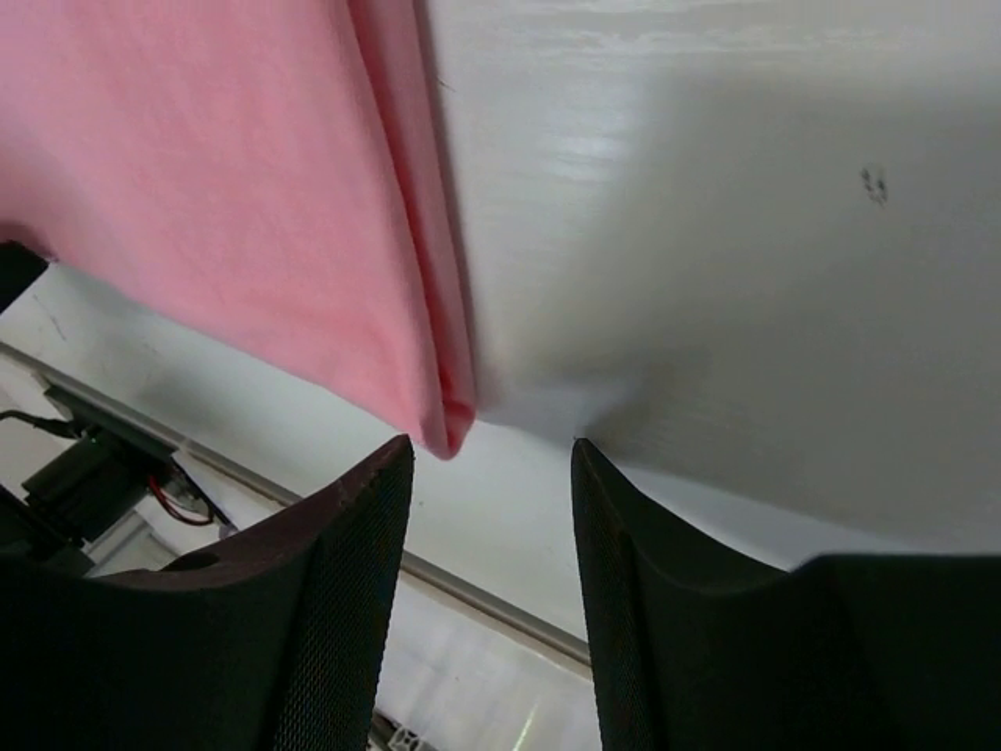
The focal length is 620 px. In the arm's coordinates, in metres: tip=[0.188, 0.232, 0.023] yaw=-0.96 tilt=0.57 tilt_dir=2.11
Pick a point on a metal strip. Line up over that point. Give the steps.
Metal strip: pixel (423, 570)
Where the gripper would land: (522, 411)
Offset right in the picture ~ -0.050 m
Offset up in the picture ~ -0.146 m
Picture right, in the arm's axes = (cos(yaw), sin(yaw)) = (cos(-0.96), sin(-0.96)) = (0.574, -0.819)
Picture up, in the arm's axes = (-sin(yaw), cos(yaw)) = (0.819, 0.574)
Move = offset right * picture right + offset up * picture up = -0.050 * (0.574, -0.819) + (-0.146) * (0.819, 0.574) = (-0.148, -0.043) m
Goal = tip + move = (0.188, 0.232) + (-0.148, -0.043) = (0.040, 0.189) m
Distance to move = sqrt((-0.148)**2 + (-0.043)**2) = 0.154 m
Lined up before the move (within 0.02 m)? 0.154 >= 0.02, so no
